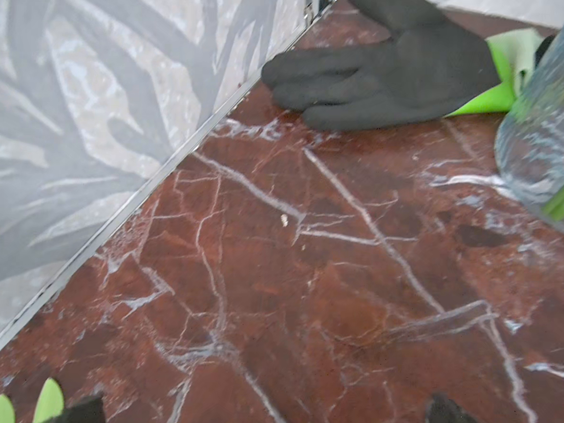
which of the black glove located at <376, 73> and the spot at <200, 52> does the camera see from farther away Between the black glove located at <376, 73> and the spot at <200, 52>, the object deeper in the scene is the spot at <200, 52>.
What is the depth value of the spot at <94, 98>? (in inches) The camera is separated from the spot at <94, 98> by 9.4 inches.
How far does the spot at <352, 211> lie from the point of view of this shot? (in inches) The depth of the spot at <352, 211> is 8.7 inches.
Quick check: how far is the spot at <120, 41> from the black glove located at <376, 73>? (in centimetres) distance from the spot at <120, 41> to the black glove located at <376, 73> is roughly 19.8 centimetres
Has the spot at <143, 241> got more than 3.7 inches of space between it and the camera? yes
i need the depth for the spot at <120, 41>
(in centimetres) The spot at <120, 41> has a depth from the camera of 23.9 centimetres.
